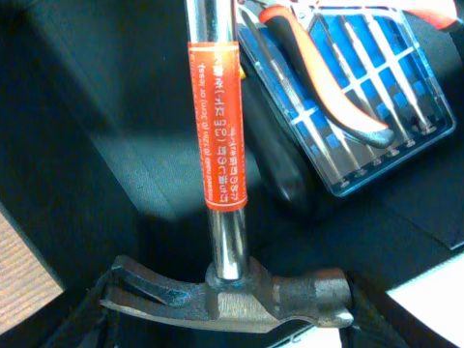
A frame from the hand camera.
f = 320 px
How long is the orange label from one end to the other (cm)?
approximately 3.6 cm

depth of the orange label
Use cm.
approximately 6.0 cm

